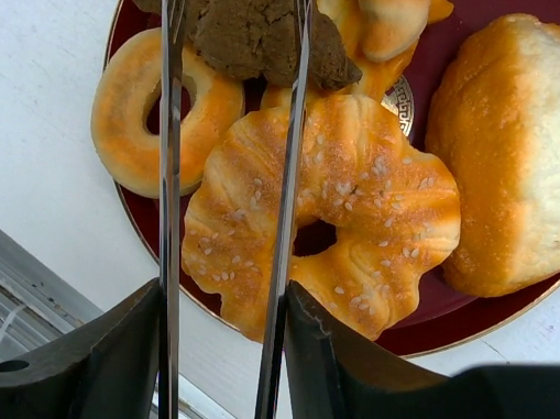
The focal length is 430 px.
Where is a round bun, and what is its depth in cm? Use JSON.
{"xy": [512, 109], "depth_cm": 19.7}
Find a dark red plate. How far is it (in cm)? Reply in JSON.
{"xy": [448, 318], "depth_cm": 27.2}
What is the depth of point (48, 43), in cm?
28.6
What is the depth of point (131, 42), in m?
0.232
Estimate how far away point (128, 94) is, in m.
0.232
